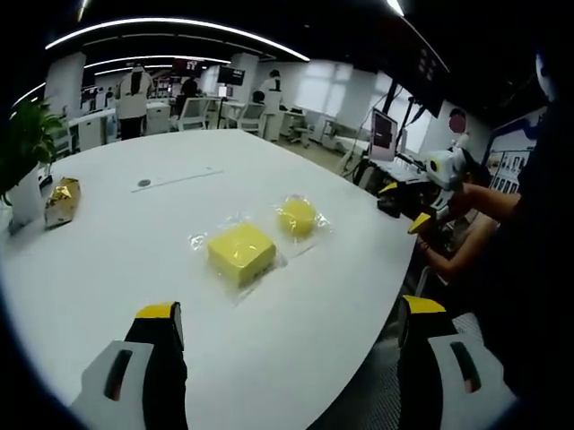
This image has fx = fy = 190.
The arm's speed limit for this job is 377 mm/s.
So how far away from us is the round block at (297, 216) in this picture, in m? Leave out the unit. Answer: 0.377
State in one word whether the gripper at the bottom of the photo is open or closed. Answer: Open
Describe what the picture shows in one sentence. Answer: A gripper with yellow-tipped fingers faces a white table holding two yellow items in clear wrappers, a gold packet and a potted plant, with people and desks in the office-like room behind.
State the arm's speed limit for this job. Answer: The arm's speed limit is 377 mm/s.
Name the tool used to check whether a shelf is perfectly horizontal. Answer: A spirit level
